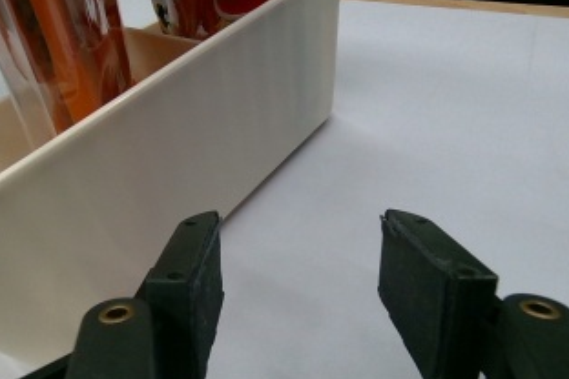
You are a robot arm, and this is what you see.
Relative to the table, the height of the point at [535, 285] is 0.0 inches.
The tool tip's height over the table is 2.5 inches.
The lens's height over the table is 6.0 inches.
